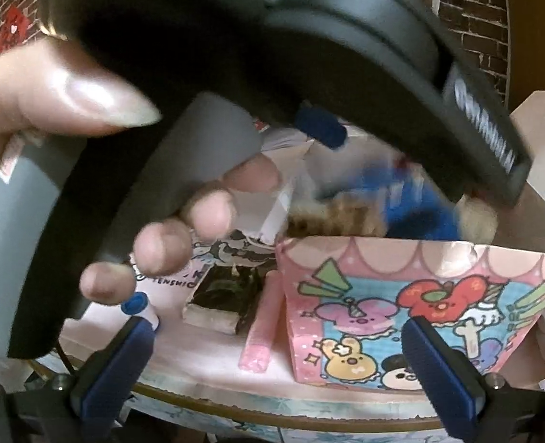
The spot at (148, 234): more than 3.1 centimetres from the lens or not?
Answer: yes
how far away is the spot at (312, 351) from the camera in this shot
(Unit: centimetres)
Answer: around 17.1 centimetres
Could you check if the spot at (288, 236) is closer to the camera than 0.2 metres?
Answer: yes
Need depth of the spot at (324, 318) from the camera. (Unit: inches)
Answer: around 5.9 inches
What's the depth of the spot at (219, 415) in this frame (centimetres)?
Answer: around 19.5 centimetres
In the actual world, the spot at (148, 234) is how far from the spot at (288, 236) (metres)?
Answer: around 0.075 metres
